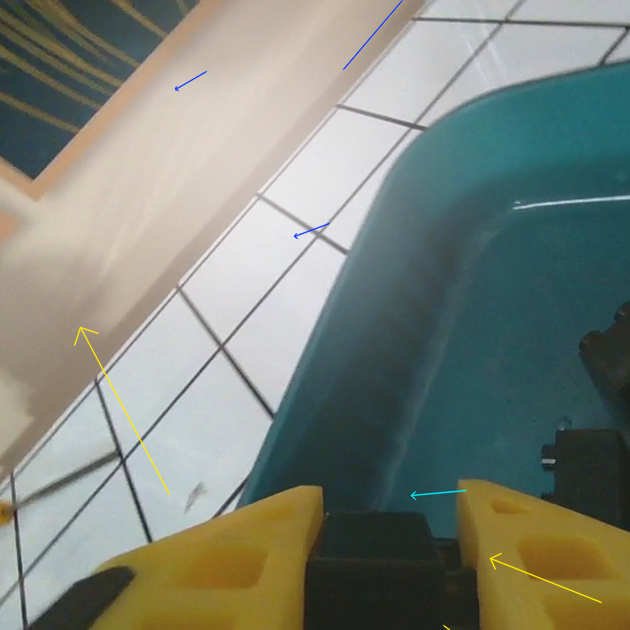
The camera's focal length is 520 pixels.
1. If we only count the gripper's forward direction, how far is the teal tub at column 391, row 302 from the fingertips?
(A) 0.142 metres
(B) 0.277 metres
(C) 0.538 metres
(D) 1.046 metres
(A) 0.142 metres
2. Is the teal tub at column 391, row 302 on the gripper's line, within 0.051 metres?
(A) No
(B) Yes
(B) Yes
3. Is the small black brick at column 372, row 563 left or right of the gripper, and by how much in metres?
0.003 metres to the left.
